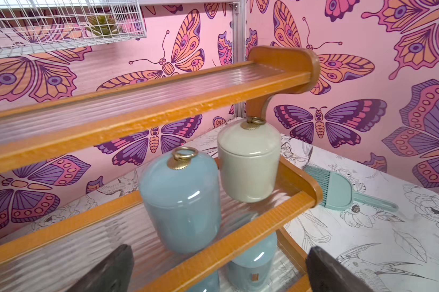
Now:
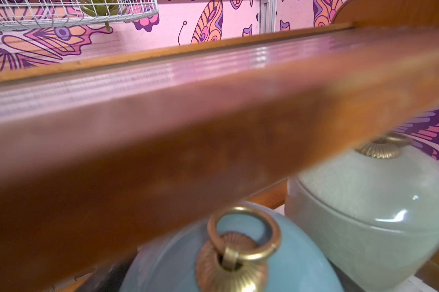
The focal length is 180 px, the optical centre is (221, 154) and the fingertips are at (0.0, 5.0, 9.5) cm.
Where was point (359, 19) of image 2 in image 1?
[257, 59]
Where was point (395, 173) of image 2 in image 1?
[251, 135]
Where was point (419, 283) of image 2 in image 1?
[284, 194]
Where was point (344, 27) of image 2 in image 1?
[249, 63]
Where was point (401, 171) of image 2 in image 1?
[254, 134]
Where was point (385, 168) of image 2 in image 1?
[248, 133]
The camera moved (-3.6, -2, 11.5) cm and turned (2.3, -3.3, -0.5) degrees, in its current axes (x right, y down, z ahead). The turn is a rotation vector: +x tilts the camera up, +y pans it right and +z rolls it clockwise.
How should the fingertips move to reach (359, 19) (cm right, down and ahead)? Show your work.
Same point in image 1: (257, 59)
Lens distortion: small
Without the rotation = (257, 59) rotated by (-2.3, 3.3, 0.5) degrees = (268, 67)
Shift in x = 268 - 359 = -91 px
Pixels from centre = 268 - 221 = 47 px
Depth = (focal length × move right - pixels from centre × move ahead) / shift = (180 × (-3.6) - 47 × 11.5) / (-91) = (-648 - 540.5) / (-91) = -1188.5 / (-91) = 13.1 cm
Right of the camera ≈ 10.2 cm
Down from the camera ≈ -9.3 cm
Offset = (right, down, depth) - fingertips = (10.2, -9.3, 13.1) - (0.0, 5.0, 9.5) = (10.2, -14.3, 3.6) cm
Between the fingers? no
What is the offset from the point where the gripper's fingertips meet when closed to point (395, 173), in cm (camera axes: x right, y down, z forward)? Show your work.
Same point in image 1: (251, 135)
Lens distortion: small
Without the rotation = (251, 135) rotated by (-2.3, 3.3, 0.5) degrees = (262, 142)
Shift in x = 262 - 395 = -133 px
Pixels from centre = 262 - 221 = 41 px
Depth = (focal length × move right - pixels from centre × move ahead) / shift = (180 × (-3.6) - 41 × 11.5) / (-133) = (-648 - 471.5) / (-133) = -1119.5 / (-133) = 8.4 cm
Right of the camera = (x - centre x) × depth / focal length = (395 - 221) × 8.4 / 180 = 8.1 cm
Down from the camera = (y - centre y) × depth / focal length = (173 - 154) × 8.4 / 180 = 0.9 cm
Offset = (right, down, depth) - fingertips = (8.1, 0.9, 8.4) - (0.0, 5.0, 9.5) = (8.1, -4.1, -1.1) cm
Between the fingers? no
